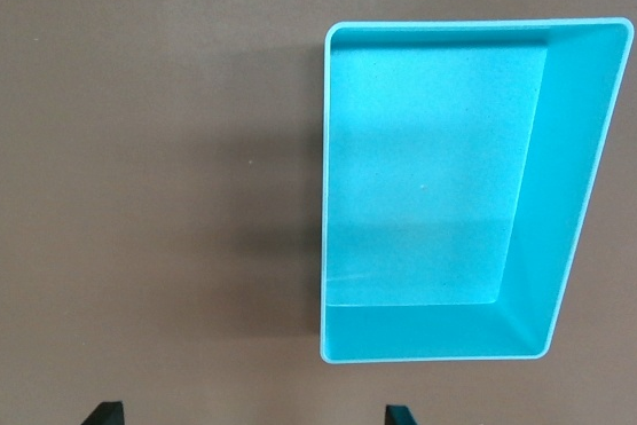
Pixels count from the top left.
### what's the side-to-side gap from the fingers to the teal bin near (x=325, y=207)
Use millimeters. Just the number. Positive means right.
+47

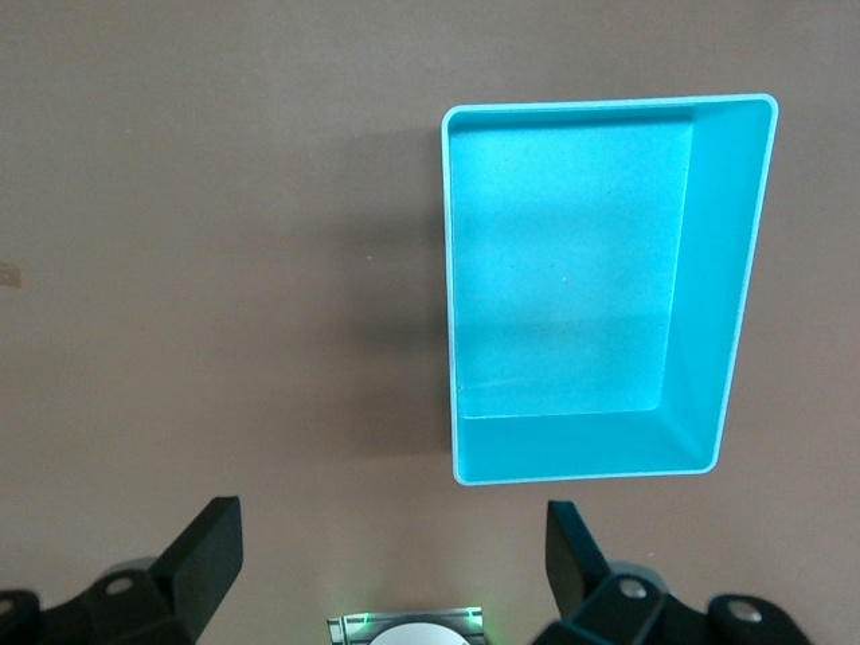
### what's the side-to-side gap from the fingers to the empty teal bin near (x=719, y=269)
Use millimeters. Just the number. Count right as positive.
+258

